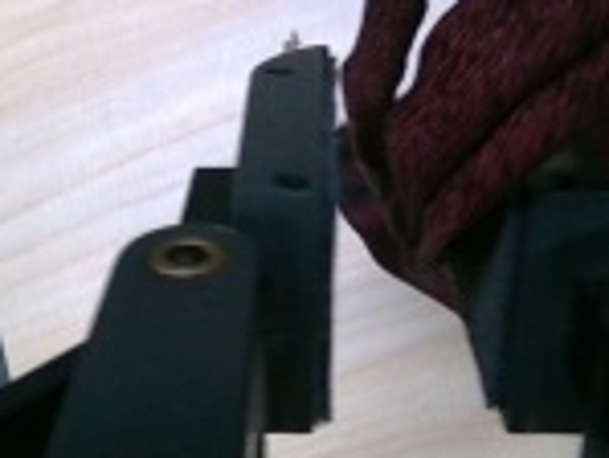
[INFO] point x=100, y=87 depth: 27.7 cm
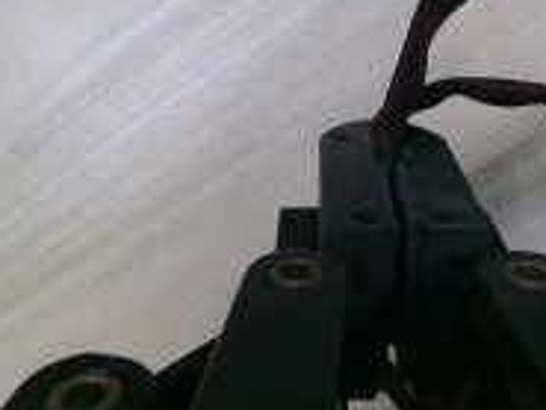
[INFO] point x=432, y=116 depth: 14.0 cm
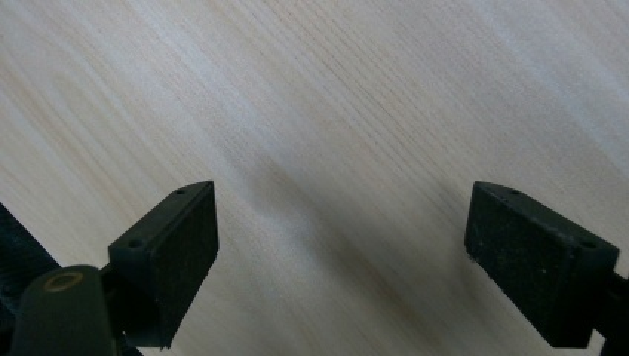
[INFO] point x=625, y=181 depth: 10.4 cm
